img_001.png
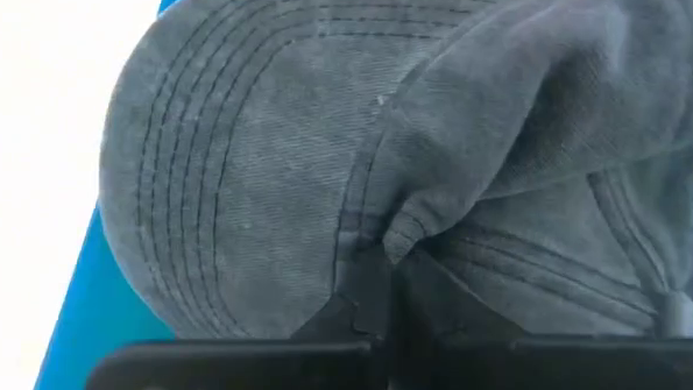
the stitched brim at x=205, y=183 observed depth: 115 millimeters.
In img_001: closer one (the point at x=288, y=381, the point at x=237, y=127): The point at x=288, y=381.
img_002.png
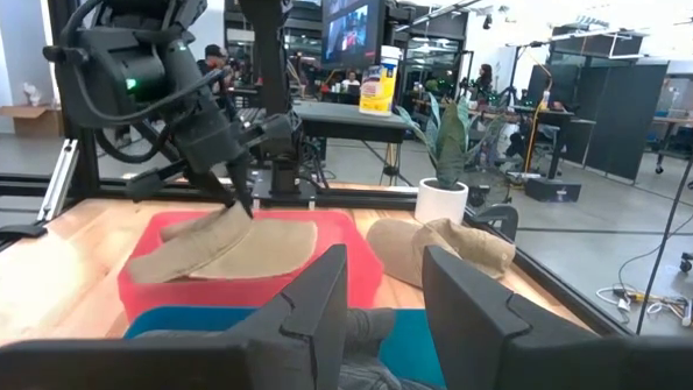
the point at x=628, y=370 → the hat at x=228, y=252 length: 400 millimeters.
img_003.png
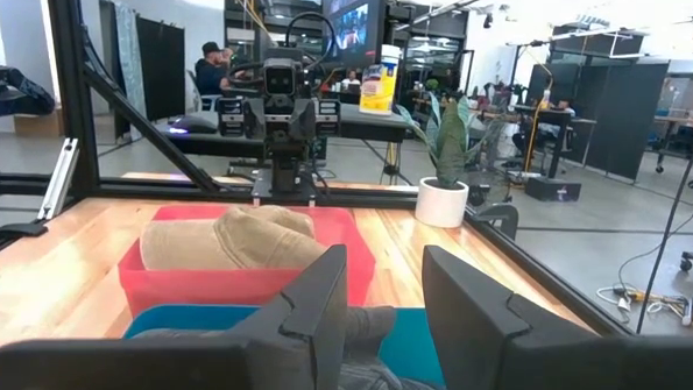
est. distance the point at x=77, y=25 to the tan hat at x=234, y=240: 505 millimeters.
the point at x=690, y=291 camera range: 2335 millimeters.
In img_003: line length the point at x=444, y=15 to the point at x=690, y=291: 4035 millimeters.
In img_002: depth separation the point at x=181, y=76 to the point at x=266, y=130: 57 millimeters.
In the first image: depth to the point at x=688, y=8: 109 millimeters.
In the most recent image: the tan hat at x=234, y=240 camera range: 373 millimeters.
